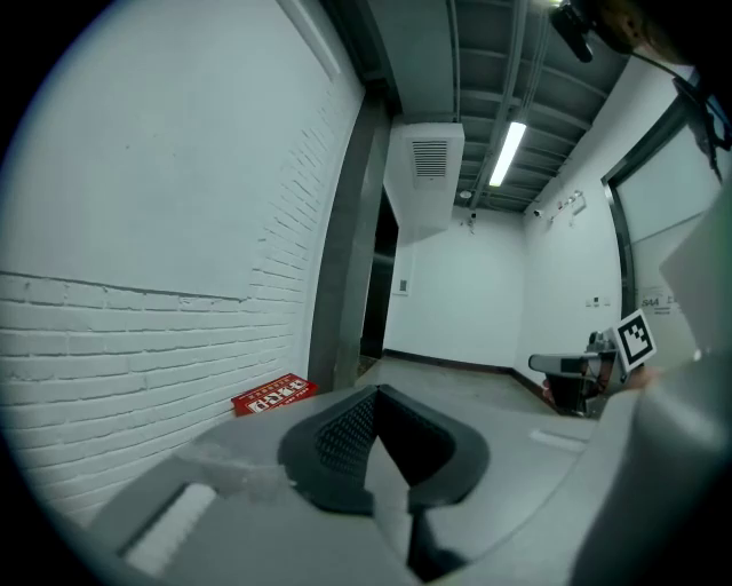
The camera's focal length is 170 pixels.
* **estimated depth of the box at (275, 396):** 62.8 centimeters
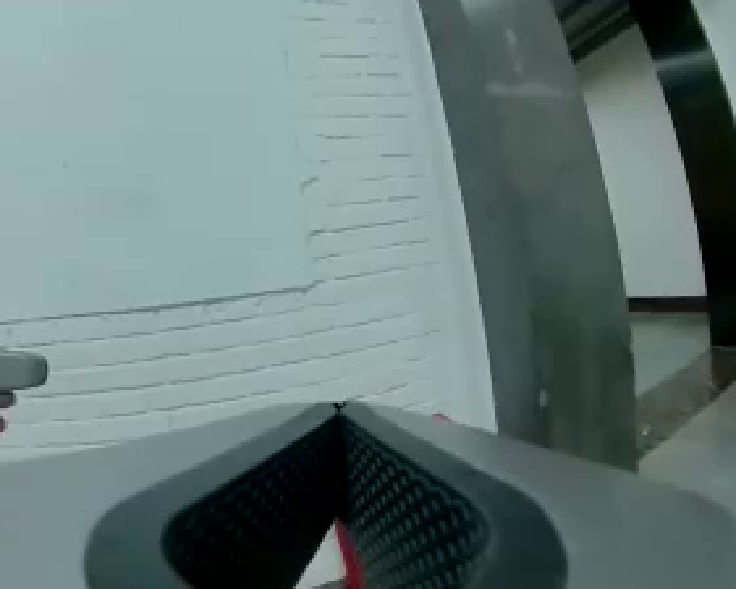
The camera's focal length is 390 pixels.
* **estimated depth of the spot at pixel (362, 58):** 102.4 centimeters
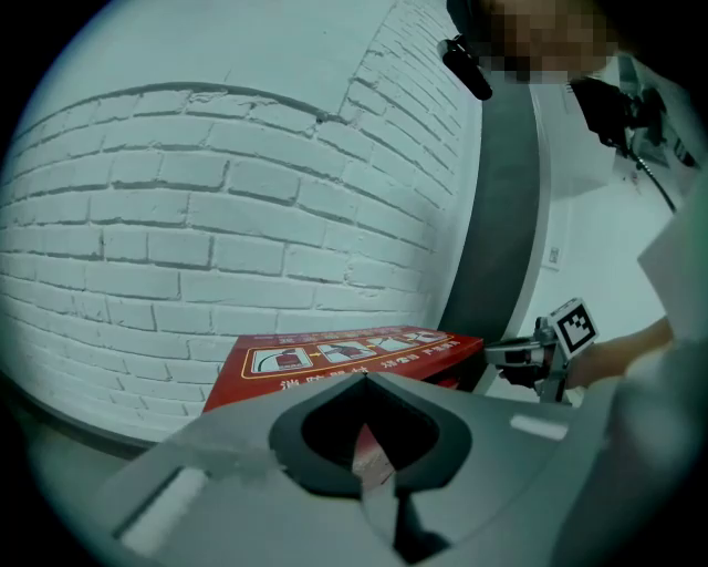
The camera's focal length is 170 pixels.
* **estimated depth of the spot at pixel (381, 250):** 37.1 centimeters
